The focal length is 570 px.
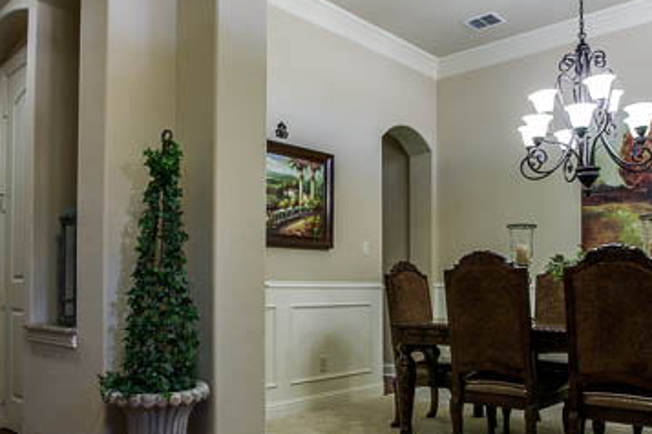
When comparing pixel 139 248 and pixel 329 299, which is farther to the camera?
pixel 329 299

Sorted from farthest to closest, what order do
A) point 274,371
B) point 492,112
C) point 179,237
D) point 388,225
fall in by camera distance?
point 388,225 → point 492,112 → point 274,371 → point 179,237

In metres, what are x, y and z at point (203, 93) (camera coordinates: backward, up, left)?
(-2.53, 0.51, 0.51)

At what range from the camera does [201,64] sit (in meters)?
2.57

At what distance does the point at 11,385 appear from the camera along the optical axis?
3.60m

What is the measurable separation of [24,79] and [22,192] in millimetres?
698

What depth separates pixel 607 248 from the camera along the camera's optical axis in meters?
2.41

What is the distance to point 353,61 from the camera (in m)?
5.09

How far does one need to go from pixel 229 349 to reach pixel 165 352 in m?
0.28

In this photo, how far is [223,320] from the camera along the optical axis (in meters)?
2.36

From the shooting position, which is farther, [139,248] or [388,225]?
[388,225]

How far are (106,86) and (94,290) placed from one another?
2.84 ft

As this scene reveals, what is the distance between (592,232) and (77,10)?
3.94m

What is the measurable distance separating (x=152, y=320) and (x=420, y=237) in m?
3.92

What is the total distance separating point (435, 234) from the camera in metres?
5.68

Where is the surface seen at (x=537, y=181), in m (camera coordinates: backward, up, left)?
(-4.93, 0.30, -1.87)

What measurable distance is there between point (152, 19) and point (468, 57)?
369cm

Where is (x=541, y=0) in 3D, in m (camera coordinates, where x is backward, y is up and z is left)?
(-4.57, 1.68, -1.70)

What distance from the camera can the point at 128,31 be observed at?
2.60m

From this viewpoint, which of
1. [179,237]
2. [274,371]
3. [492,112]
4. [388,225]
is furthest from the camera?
[388,225]

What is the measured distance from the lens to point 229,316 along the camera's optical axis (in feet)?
7.80

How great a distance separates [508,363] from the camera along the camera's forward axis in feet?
9.08

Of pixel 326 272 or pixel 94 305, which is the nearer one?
pixel 94 305
